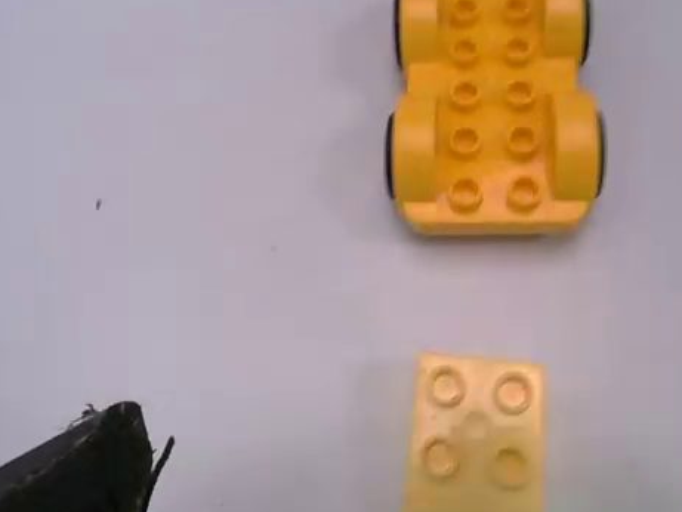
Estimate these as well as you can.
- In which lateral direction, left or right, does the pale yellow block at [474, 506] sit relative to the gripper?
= right
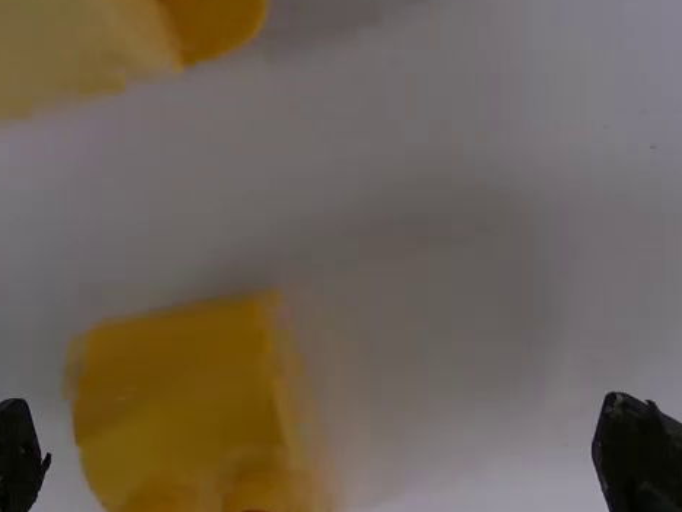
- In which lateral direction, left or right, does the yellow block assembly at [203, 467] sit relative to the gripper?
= left
